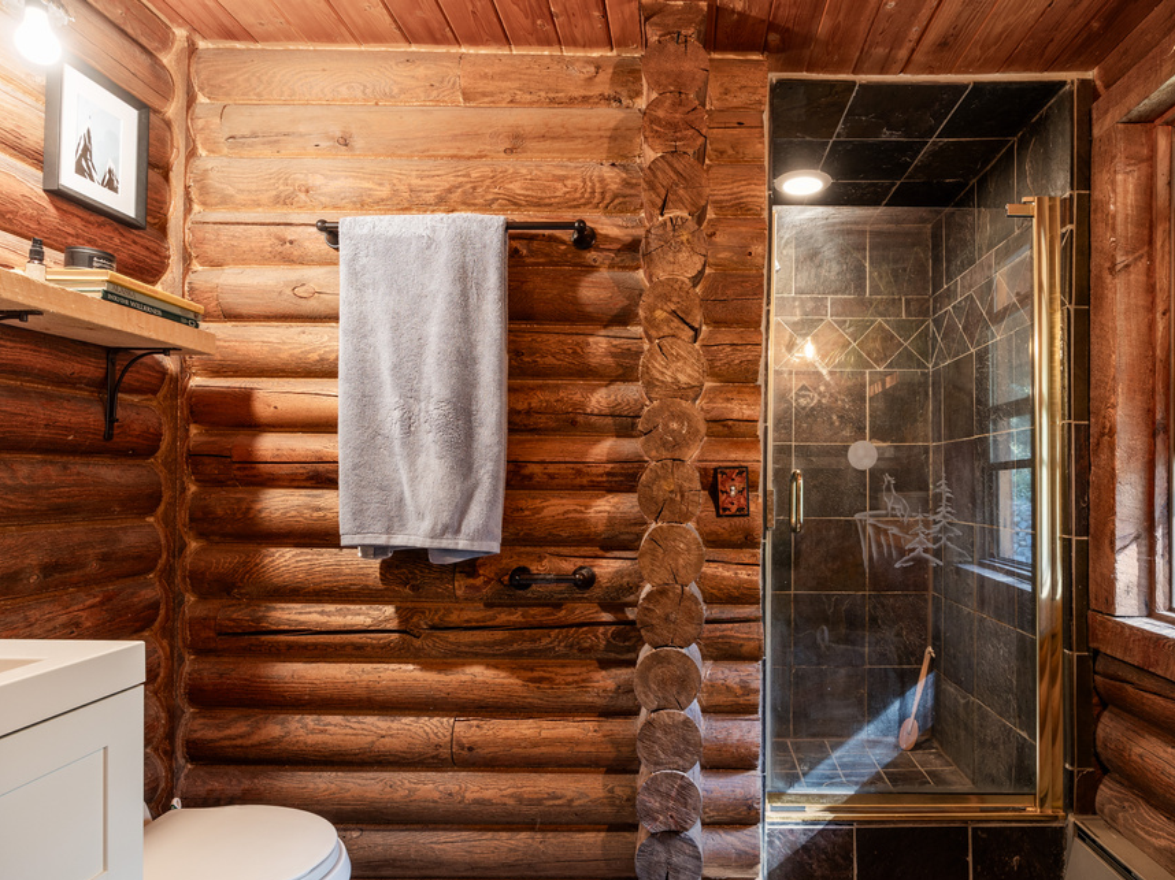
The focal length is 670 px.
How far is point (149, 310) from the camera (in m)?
1.599
